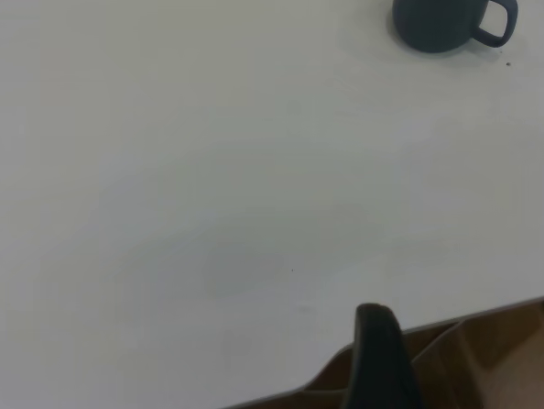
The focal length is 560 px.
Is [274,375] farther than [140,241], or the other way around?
[140,241]

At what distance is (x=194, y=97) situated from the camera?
0.572m

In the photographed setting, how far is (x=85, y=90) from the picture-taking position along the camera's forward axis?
22.74 inches

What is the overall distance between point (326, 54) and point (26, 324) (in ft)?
1.271

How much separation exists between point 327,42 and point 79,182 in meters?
0.292

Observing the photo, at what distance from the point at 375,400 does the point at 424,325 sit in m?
0.393

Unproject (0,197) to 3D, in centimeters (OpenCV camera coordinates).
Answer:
(-24.8, -0.6, 52.3)

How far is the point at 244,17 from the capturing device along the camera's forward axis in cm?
62.1

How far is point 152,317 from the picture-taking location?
46.9 centimetres

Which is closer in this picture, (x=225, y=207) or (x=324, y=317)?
(x=324, y=317)

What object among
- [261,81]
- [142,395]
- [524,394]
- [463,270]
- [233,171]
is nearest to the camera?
[142,395]

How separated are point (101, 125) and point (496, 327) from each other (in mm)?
1095

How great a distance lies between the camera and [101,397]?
440 mm

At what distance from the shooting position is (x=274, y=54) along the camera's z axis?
1.959 ft

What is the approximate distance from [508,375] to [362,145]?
0.964m

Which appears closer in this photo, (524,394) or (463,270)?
(463,270)

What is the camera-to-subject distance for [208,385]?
443mm

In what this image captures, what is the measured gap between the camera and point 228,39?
1.990ft

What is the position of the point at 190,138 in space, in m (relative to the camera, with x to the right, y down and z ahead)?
(-0.080, -0.064, 0.550)

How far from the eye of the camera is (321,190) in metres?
0.522

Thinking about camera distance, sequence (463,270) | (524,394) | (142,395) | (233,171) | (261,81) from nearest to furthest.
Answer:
(142,395) → (463,270) → (233,171) → (261,81) → (524,394)

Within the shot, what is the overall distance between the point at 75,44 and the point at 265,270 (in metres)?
0.326

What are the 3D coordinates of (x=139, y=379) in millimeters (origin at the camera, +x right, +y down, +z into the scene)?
(-105, 139, 446)
